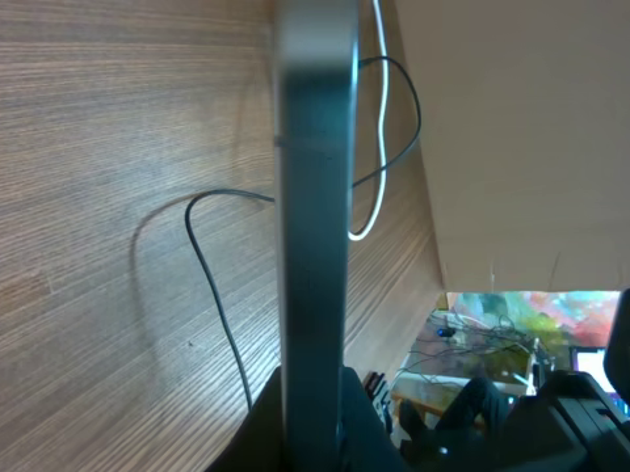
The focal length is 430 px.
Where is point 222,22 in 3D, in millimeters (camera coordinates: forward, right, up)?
(428, -93, 215)

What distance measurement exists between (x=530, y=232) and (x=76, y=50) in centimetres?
81.4

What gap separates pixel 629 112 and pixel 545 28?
0.637 ft

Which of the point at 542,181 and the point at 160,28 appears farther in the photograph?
the point at 542,181

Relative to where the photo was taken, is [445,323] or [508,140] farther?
[445,323]

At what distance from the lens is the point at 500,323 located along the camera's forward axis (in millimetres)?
2392

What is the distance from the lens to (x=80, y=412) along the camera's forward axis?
0.969 ft

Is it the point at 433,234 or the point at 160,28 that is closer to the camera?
the point at 160,28

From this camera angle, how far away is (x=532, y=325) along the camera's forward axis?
232.6cm

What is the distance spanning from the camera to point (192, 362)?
0.378m

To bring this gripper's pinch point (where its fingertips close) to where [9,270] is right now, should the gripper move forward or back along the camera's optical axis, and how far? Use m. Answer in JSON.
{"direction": "forward", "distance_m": 0.169}

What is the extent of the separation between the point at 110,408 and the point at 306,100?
339mm

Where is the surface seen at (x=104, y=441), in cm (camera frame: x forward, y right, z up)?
(30.9, -15.4, -15.0)

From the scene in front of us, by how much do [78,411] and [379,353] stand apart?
1.590ft

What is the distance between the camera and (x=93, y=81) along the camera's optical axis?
31.5 centimetres

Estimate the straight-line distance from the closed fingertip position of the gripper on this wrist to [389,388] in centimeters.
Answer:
66.7

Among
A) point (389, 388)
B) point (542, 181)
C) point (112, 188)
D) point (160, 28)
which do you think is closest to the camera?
point (112, 188)

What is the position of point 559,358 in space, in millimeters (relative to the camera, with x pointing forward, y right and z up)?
(2180, 1270, -637)

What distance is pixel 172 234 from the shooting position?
0.367 metres

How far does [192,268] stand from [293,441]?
335 mm

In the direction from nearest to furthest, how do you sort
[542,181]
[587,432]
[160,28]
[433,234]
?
1. [587,432]
2. [160,28]
3. [542,181]
4. [433,234]

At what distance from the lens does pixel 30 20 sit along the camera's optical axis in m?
0.281

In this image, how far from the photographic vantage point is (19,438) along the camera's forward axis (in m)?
0.264

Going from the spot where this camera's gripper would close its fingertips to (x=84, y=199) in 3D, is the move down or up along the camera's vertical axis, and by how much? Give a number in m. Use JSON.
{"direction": "up", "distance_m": 0.060}

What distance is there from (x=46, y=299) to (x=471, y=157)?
0.767 metres

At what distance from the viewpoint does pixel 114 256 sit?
32.3cm

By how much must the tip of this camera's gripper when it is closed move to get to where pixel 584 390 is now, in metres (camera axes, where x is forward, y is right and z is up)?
(0.056, 0.098, -0.021)
